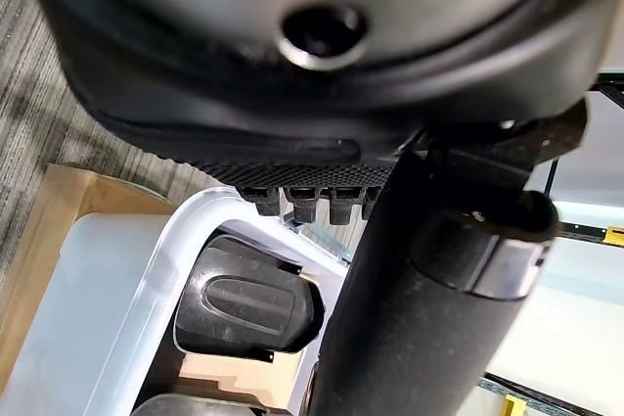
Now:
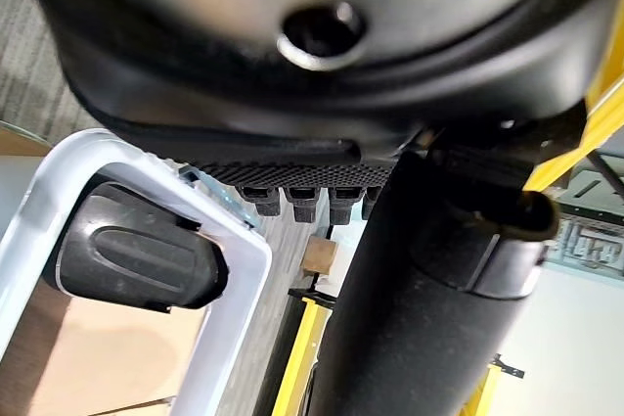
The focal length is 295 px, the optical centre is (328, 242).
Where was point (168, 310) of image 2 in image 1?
[271, 359]
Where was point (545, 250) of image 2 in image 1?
on the gripper
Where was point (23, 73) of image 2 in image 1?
hidden
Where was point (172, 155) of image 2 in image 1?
on the gripper
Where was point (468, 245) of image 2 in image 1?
on the gripper
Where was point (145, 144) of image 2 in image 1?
on the gripper
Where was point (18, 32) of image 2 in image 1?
hidden
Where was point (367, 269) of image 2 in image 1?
on the gripper
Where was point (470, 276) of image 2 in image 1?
on the gripper
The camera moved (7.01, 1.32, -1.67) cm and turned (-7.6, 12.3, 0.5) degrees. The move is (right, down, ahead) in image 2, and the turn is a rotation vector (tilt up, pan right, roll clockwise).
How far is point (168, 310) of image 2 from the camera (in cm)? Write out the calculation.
Match in image 1: (271, 359)
Lens distortion: small
With the camera's turn undone = (271, 359) rotated by (7.6, -12.3, -0.5) degrees = (206, 322)
Shift in x = 206 - 168 = 38 px
Pixels from centre = 206 - 328 = -122 px
Depth = (focal length * move right - pixels from centre * move ahead) / shift = (295 * 7.01 - (-122) * (-1.67)) / 38 = (2067.95 - 203.74) / 38 = 1864.21 / 38 = 49.1 cm
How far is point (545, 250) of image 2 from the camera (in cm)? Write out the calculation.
Match in image 1: it moves with the camera, so can't triangulate
Estimated depth ~ 6.1 cm
